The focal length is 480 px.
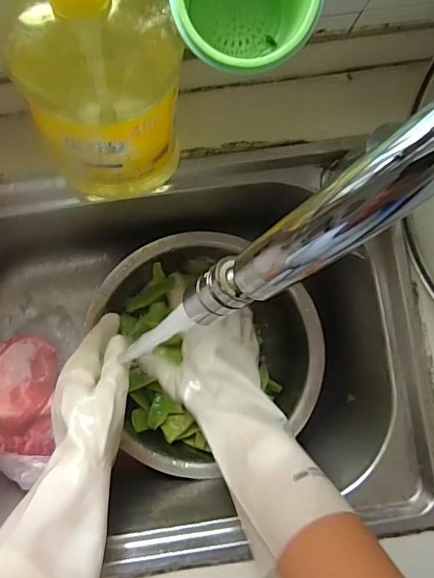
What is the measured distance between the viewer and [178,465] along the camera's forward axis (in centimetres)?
54.7

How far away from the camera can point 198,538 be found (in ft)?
1.477

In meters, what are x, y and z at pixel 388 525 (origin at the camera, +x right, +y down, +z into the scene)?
(0.158, 0.221, 0.468)

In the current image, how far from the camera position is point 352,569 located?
346 millimetres

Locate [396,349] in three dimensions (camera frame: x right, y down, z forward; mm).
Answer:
(174, 59, 488)

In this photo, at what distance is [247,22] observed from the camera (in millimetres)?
327

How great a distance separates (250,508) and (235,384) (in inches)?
4.91

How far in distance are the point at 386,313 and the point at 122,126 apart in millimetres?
318

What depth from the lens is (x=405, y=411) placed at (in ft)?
1.599

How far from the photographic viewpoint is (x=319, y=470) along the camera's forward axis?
1.369 ft

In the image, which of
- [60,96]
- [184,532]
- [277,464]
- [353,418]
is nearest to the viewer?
[60,96]

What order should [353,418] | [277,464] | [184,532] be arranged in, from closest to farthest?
[277,464], [184,532], [353,418]

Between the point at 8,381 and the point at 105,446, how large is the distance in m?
0.155

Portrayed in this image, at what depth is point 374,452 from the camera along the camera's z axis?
19.45 inches

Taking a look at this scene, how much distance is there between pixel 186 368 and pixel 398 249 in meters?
0.247

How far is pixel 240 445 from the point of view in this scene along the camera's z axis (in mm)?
446

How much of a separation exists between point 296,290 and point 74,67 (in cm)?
35.6

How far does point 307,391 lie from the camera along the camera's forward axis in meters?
0.574

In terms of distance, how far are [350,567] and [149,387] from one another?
302 mm

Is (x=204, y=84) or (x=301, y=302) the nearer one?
(x=204, y=84)

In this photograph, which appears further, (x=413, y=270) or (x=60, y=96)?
(x=413, y=270)

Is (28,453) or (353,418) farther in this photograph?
(353,418)

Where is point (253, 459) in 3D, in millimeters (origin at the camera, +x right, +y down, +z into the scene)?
(30, 150, 426)
